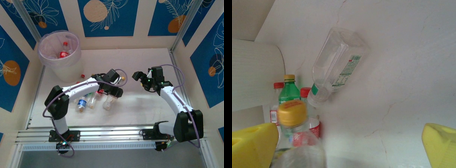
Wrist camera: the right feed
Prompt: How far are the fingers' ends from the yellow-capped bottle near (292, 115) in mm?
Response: The gap is 85 millimeters.

